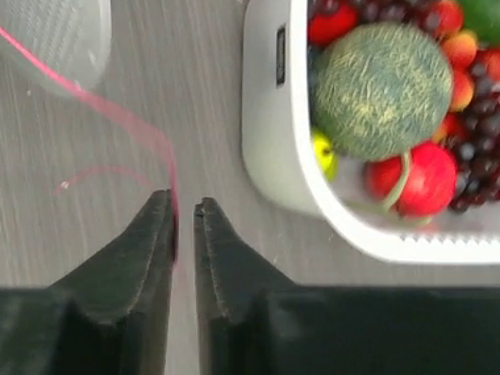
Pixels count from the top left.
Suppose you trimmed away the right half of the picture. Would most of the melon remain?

no

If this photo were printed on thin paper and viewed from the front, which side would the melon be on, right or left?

right

